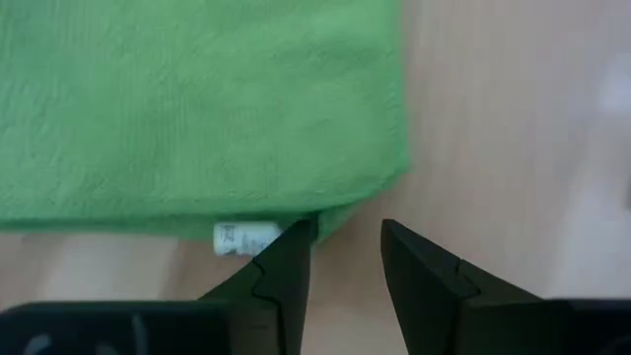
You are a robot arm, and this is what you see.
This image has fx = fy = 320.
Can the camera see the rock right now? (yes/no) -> No
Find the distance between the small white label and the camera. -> 0.11 metres
